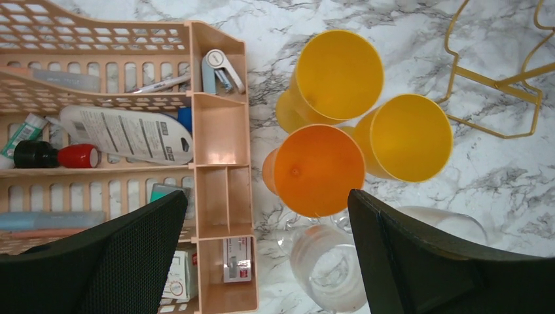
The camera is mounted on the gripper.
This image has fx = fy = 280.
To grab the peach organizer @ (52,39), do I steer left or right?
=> left
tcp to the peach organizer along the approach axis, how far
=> 25.4 centimetres
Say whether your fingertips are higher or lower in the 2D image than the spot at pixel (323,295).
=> higher
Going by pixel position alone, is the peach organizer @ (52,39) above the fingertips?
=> yes
